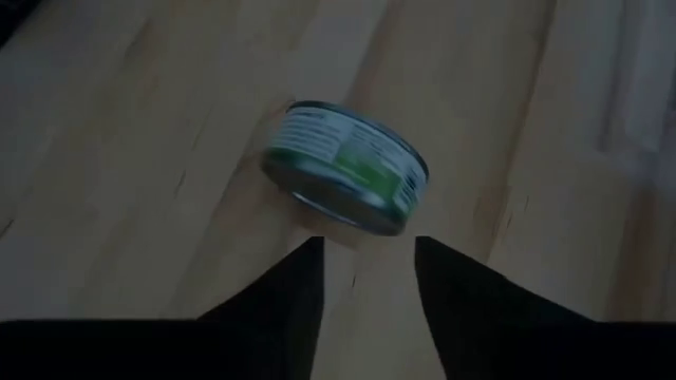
i need the depth for the surface at (224,62)
a) 5.3 inches
b) 8.7 inches
Answer:
b
In the actual world, the surface at (224,62) is how far from the surface at (625,179)?
a) 21.0 inches
b) 8.1 inches
c) 13.0 inches
Answer:
c
What's the z-distance of the surface at (56,317) from the camera?
a) 3.4 inches
b) 1.6 inches
c) 7.0 inches
d) 14.4 inches
Answer:
c
The surface at (536,54) or the surface at (467,325): which one is farther away from the camera?
a) the surface at (467,325)
b) the surface at (536,54)
Answer:
b
Which is the more faraway one, the surface at (625,179) or the surface at (5,157)?
a) the surface at (625,179)
b) the surface at (5,157)
Answer:
a
how far between the surface at (536,54) and the surface at (5,157)
a) 29.0 inches
b) 7.6 inches
c) 14.8 inches
Answer:
c
